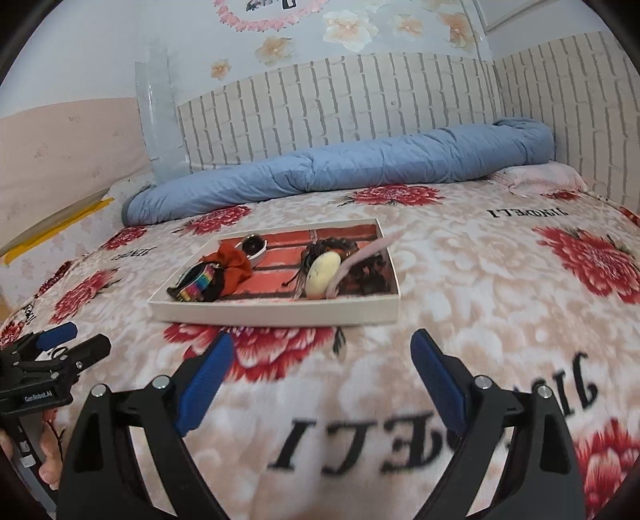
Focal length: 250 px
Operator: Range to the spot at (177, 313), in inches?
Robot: Roughly 10.9 in
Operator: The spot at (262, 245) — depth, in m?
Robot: Roughly 0.438 m
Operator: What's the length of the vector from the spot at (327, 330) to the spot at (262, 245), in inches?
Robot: Roughly 9.4 in
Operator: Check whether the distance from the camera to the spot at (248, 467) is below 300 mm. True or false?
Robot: True
